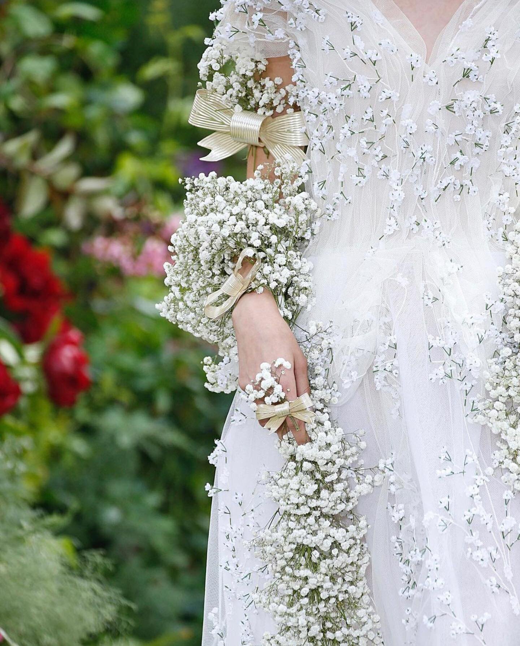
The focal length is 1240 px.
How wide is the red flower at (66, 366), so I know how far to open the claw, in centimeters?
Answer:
7.2 centimeters
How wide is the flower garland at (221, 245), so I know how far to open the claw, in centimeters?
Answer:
15.5 centimeters
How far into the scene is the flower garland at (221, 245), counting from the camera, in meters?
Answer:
1.327 meters
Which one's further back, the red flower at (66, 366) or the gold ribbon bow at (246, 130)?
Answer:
the red flower
